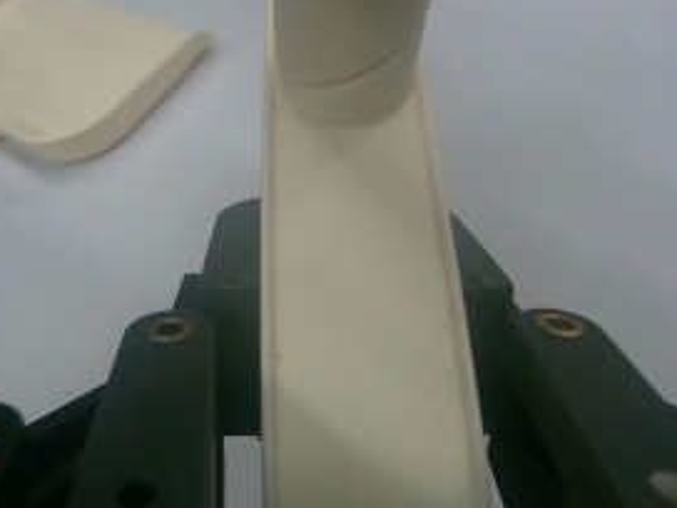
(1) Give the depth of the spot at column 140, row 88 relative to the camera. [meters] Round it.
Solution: 0.24 m.
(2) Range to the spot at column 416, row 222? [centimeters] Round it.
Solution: Estimated at 8 cm.
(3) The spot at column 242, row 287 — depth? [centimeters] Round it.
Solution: The camera is 8 cm from the spot at column 242, row 287.
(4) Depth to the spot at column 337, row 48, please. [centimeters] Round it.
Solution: Approximately 8 cm.
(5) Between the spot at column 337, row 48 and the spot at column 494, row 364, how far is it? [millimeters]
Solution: That's roughly 52 mm.
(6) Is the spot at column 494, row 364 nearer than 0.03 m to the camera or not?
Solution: No
